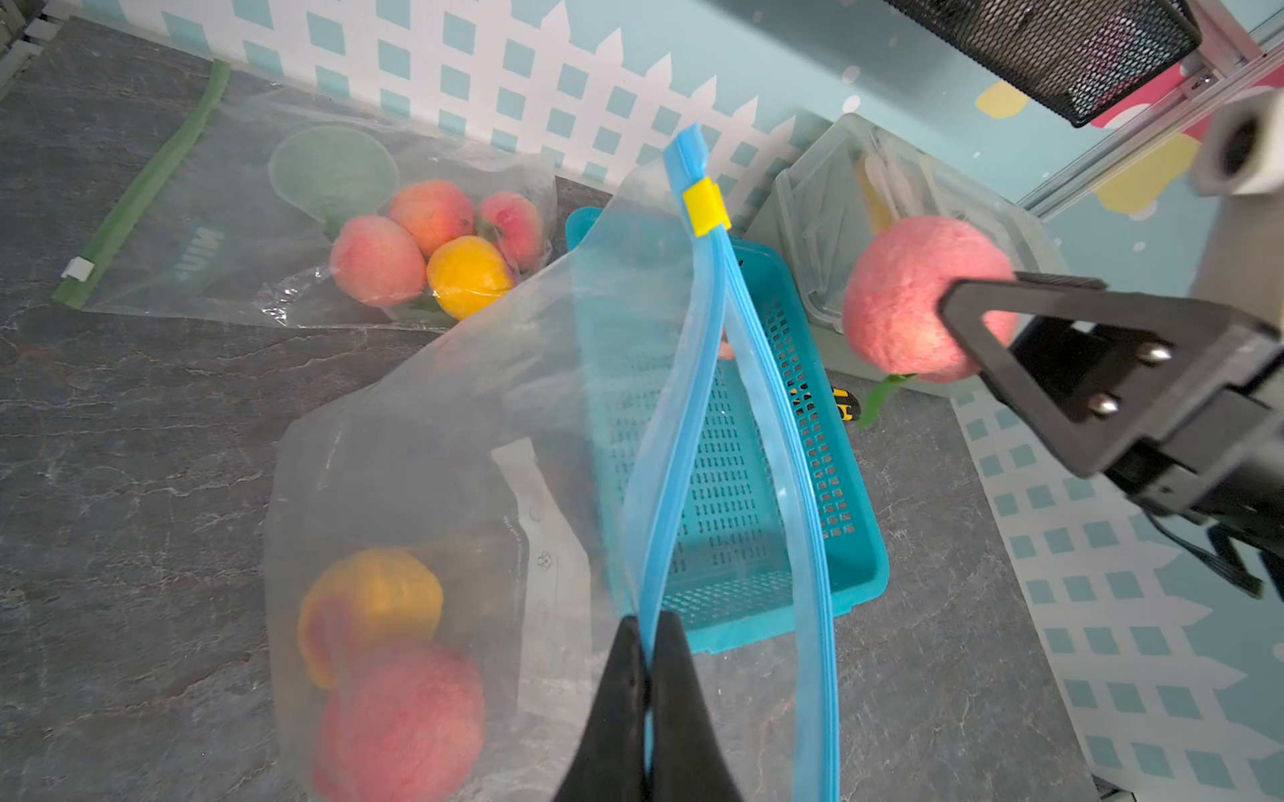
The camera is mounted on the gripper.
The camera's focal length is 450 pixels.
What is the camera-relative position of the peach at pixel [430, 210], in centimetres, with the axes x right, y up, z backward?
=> -19.3, 14.8, -39.8
